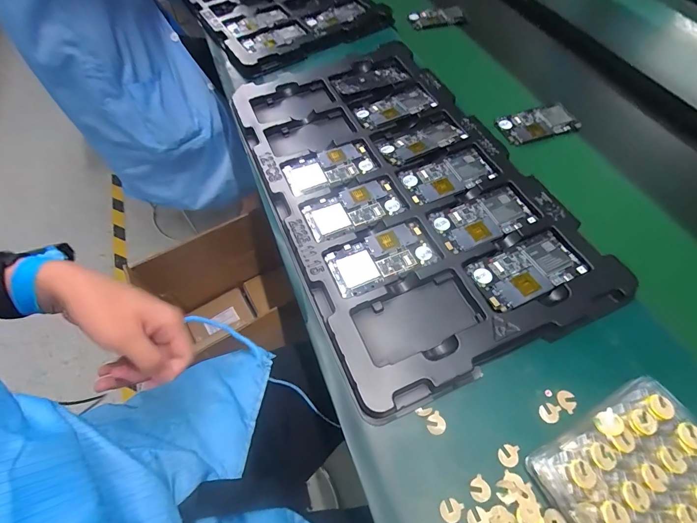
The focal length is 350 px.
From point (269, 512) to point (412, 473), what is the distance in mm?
188

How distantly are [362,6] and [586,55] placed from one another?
623 mm

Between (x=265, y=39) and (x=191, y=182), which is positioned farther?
(x=191, y=182)

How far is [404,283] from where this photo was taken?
1.359 feet

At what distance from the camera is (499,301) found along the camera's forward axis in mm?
385

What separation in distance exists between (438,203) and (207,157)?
78.5 cm

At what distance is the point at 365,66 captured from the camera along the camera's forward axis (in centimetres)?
61.0

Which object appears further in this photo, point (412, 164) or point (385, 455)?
point (412, 164)

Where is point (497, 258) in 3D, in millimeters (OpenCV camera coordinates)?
(176, -3, 416)

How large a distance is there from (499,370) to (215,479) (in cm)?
32.2

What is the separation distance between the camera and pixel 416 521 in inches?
11.90

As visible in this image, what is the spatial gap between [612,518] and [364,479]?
7.60 inches

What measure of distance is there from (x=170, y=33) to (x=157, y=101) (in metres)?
0.182

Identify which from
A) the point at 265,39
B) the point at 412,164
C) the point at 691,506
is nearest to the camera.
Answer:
the point at 691,506

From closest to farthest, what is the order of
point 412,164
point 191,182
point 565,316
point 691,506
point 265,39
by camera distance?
point 691,506, point 565,316, point 412,164, point 265,39, point 191,182

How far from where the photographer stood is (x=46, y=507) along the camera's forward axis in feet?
0.683

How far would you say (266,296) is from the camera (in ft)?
3.619

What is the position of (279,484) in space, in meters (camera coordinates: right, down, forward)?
(-0.090, 0.294, 0.465)

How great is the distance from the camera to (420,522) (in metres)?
0.302

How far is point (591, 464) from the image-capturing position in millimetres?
288

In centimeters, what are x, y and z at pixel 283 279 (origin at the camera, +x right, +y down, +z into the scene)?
(-20.3, 5.8, 111.0)

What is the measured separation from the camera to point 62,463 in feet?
0.755

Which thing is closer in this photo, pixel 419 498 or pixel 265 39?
pixel 419 498
